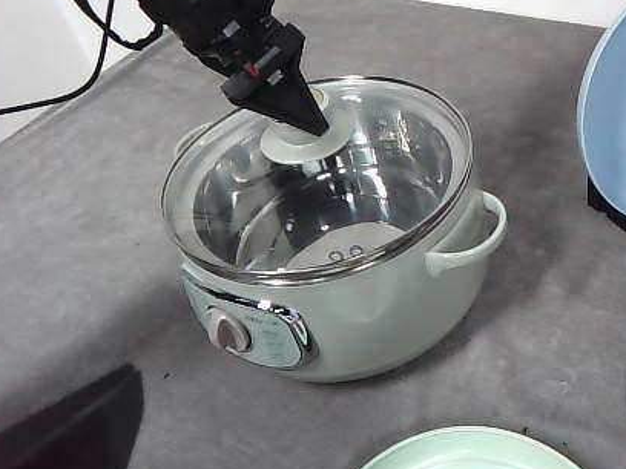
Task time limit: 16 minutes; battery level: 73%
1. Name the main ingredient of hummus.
Chickpeas
2. Depth to the point located at (344, 298), please.
464 millimeters
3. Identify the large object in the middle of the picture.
It is a pale green electric cooking pot with a clear lid.
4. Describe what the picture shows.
A black robotic gripper reaches to the lid knob of a pale green electric pot on a grey surface, with parts of a blue dish and a green dish at the edges.
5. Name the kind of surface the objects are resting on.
A grey tabletop
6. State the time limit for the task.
The time limit for the task is 16 minutes.
